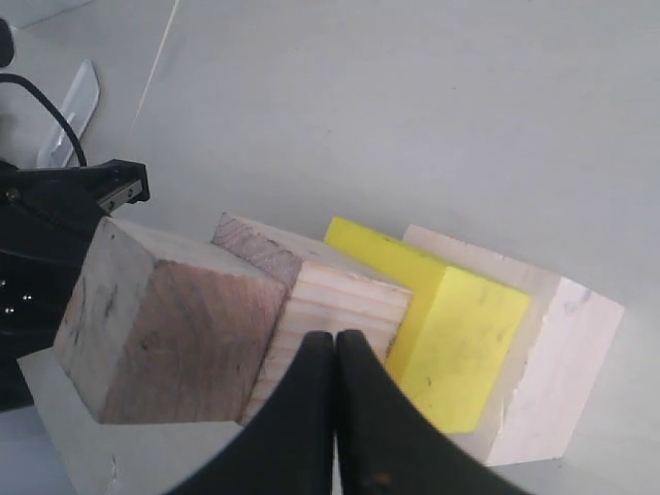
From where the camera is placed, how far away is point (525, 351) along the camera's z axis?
20.2 cm

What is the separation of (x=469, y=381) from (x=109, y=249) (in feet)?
0.455

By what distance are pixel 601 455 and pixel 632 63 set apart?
8.27 inches

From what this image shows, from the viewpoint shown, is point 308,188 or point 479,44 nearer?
point 479,44

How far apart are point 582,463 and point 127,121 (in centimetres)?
74.8

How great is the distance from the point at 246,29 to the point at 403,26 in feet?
0.824

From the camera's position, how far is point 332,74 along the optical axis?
0.466m

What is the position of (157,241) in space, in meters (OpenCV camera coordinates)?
(-0.043, 0.004, 0.128)

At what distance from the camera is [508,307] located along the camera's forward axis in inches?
7.77

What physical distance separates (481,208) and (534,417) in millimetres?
139

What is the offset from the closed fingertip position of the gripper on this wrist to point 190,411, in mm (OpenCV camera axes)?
(-36, 12, 7)

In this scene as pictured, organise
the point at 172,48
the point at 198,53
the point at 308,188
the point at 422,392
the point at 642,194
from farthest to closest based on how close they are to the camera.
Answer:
1. the point at 172,48
2. the point at 198,53
3. the point at 308,188
4. the point at 642,194
5. the point at 422,392

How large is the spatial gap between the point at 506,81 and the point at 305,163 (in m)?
0.190

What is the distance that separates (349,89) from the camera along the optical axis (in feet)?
1.460

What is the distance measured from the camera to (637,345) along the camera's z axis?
0.250 metres

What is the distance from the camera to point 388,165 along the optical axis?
389 millimetres

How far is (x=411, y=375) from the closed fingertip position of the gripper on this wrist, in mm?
60

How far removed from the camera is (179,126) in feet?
2.171

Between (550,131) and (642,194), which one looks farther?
(550,131)

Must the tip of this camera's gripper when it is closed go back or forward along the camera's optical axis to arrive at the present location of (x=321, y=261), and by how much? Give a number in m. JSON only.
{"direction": "forward", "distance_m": 0.024}

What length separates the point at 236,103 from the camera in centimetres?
57.5

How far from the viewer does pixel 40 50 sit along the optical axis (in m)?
1.353

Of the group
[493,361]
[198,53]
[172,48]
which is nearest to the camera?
[493,361]

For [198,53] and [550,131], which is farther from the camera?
[198,53]

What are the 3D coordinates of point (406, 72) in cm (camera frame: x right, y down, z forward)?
(6.2, -12.1, 40.1)

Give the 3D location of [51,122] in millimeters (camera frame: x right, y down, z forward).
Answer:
(-591, -221, 1092)

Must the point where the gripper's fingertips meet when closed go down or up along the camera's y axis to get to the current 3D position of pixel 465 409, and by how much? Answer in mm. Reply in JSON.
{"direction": "down", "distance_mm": 38}
